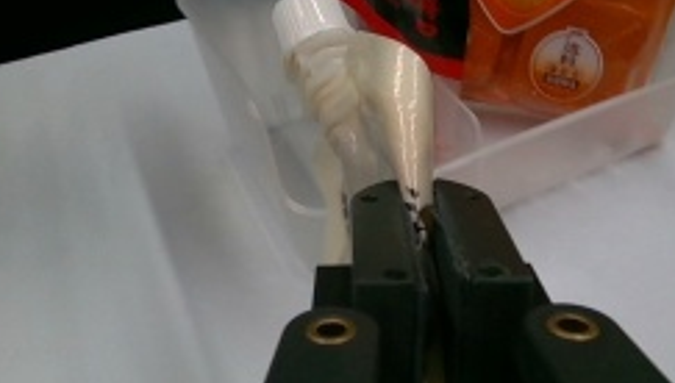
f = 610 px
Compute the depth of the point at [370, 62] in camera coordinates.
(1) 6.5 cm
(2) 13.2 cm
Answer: (2) 13.2 cm
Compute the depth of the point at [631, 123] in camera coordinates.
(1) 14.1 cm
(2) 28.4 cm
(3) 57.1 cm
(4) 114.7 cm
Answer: (2) 28.4 cm
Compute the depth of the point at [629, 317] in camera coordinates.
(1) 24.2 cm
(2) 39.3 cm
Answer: (1) 24.2 cm
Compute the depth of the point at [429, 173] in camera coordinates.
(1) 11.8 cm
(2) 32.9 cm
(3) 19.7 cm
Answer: (1) 11.8 cm
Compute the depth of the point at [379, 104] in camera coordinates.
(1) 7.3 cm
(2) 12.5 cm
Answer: (2) 12.5 cm
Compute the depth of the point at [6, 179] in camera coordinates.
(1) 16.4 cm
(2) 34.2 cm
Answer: (2) 34.2 cm
